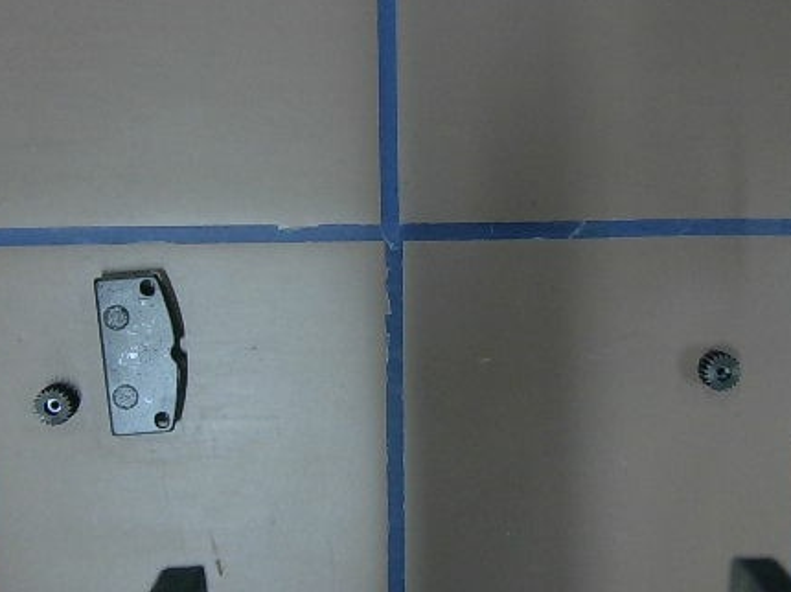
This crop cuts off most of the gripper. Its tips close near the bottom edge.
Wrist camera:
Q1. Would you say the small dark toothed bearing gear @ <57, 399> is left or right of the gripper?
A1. Left

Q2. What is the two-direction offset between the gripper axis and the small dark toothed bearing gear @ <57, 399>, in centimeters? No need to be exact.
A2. 20 cm to the left, 5 cm down

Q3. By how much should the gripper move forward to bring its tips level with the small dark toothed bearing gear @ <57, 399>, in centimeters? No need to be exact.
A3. Approximately 31 cm

